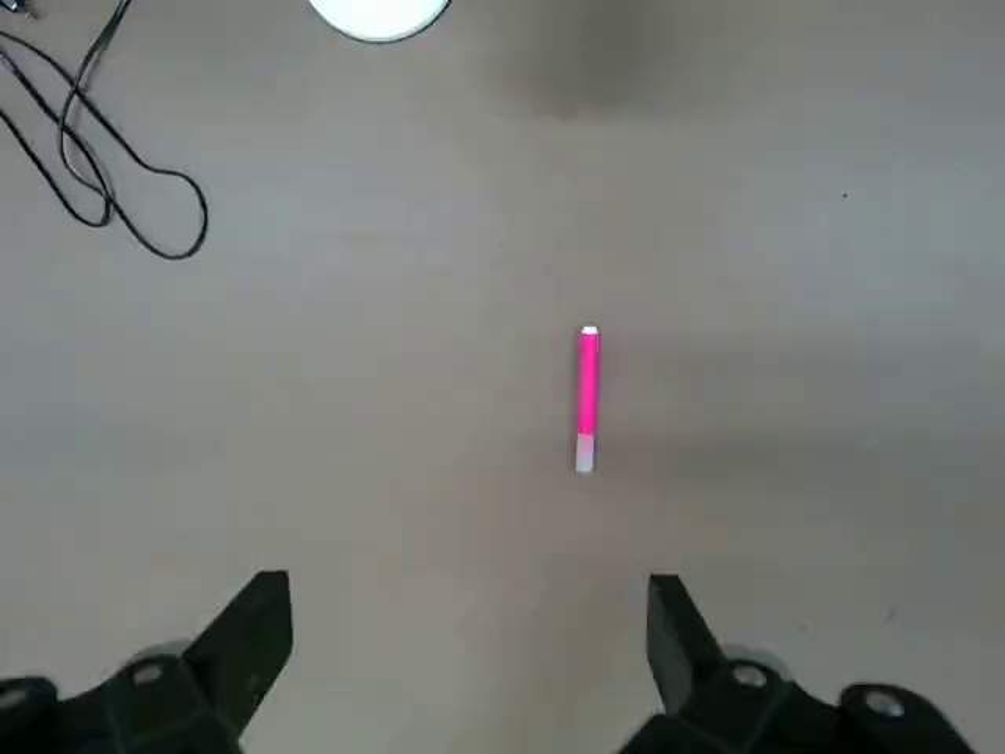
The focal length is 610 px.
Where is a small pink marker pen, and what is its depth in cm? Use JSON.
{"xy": [588, 336], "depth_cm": 53.3}
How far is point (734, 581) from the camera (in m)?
0.580
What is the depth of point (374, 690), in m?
0.612
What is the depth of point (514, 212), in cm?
53.2
